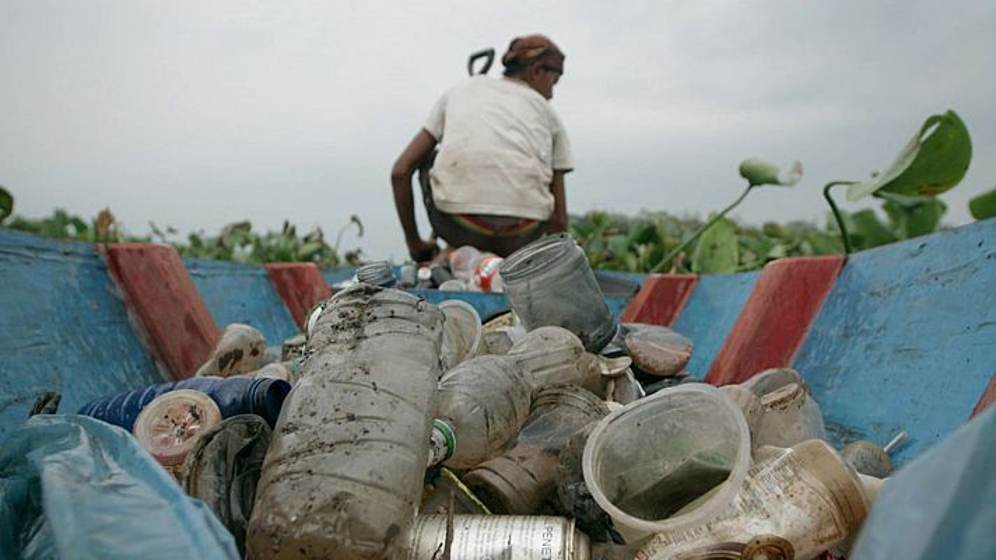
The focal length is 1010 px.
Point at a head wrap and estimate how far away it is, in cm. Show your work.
Location: (533, 52)
Edge pixels: (507, 51), (563, 53)
Apparent size = √((563 - 507)² + (53 - 51)²) = 56 px
Actual size ≈ 21.0 cm
Distance from the camera = focal length · actual size / apparent size = 1010 · 21.0 / 56 = 378.8 cm
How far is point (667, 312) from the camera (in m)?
3.294
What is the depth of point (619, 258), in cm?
496.5
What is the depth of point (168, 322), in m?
2.331
